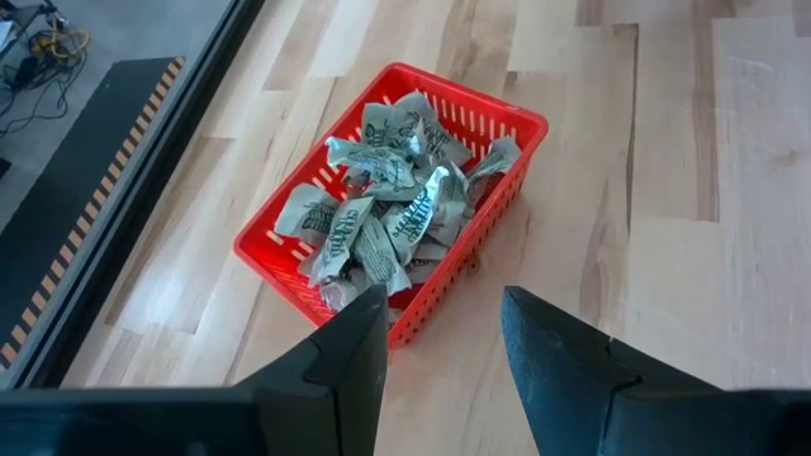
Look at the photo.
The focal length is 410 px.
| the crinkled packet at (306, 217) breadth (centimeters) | 2.8 |
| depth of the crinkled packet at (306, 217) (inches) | 9.2 |
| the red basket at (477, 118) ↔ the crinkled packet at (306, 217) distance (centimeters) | 11.4 |
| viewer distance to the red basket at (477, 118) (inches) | 9.4 |
